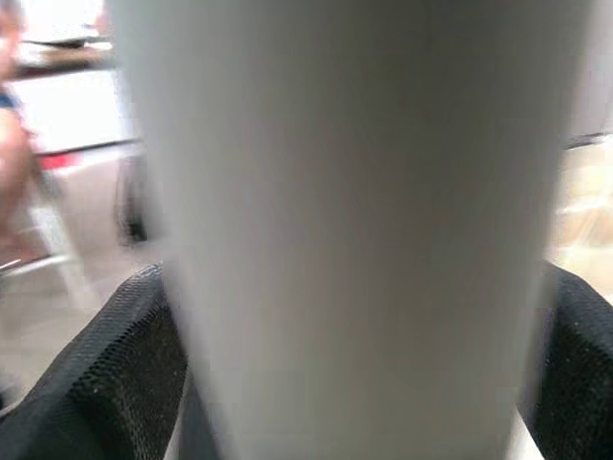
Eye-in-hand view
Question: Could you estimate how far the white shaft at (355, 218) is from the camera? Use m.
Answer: 0.048 m

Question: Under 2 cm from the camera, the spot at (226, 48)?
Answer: no

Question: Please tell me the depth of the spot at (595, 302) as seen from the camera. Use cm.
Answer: 6.6 cm

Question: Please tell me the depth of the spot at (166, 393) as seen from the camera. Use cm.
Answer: 7.0 cm

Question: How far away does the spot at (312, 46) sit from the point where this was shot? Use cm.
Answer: 4.5 cm

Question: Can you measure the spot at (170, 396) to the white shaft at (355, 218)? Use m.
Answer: 0.048 m

